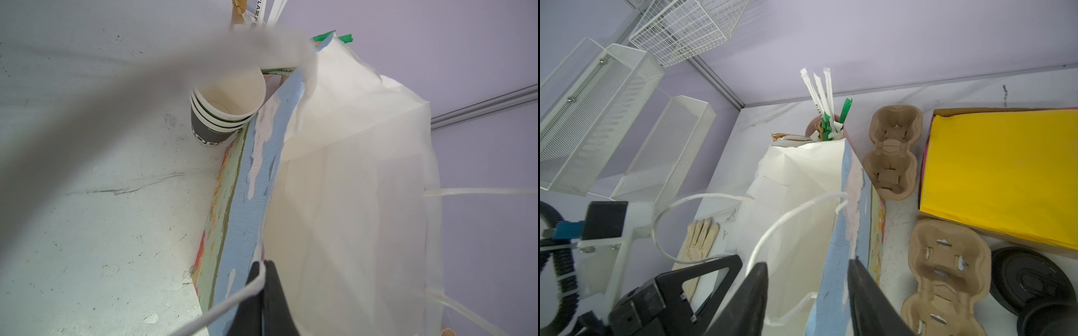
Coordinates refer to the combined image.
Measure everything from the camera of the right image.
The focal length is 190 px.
Query: What's the approach distance from the fingertips to the yellow-lined box seen at (x=999, y=174)? Give it in centimeters.
Result: Around 20.2 cm to go.
Query: Work out how far left or right the yellow-lined box seen at (x=999, y=174) is from the claw. Give it in centimeters.
Result: Roughly 32.0 cm right.
